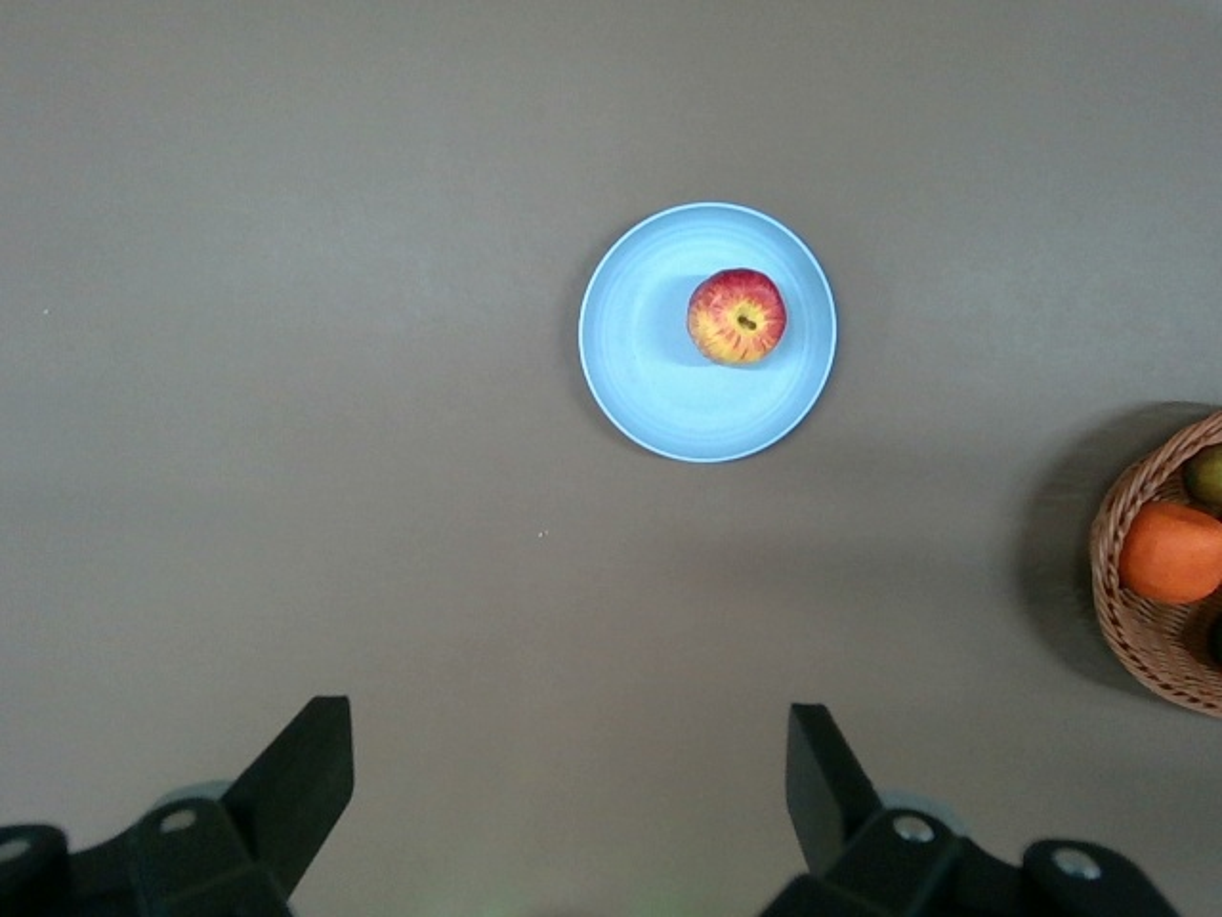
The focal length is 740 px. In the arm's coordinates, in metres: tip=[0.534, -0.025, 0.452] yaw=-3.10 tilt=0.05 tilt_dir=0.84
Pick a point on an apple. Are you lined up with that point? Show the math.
Apple: at (736, 310)
Going straight down, the gripper lands at: (623, 474)
Gap right in the picture ≈ 0.085 m
Gap up in the picture ≈ 0.127 m
Picture right, in the arm's axes = (cos(yaw), sin(yaw)) = (cos(-3.10), sin(-3.10)) = (-0.999, -0.042)
Picture up, in the arm's axes = (-sin(yaw), cos(yaw)) = (0.042, -0.999)
Move = gap right × picture right + gap up × picture up = 0.085 × (-0.999, -0.042) + 0.127 × (0.042, -0.999) = (-0.080, -0.130) m
New position = tip + move = (0.534, -0.025) + (-0.080, -0.130) = (0.454, -0.155) m
Distance to move = √((-0.080)² + (-0.130)²) = 0.153 m
Lined up (within 0.02 m)? 0.153 ≥ 0.02, so no
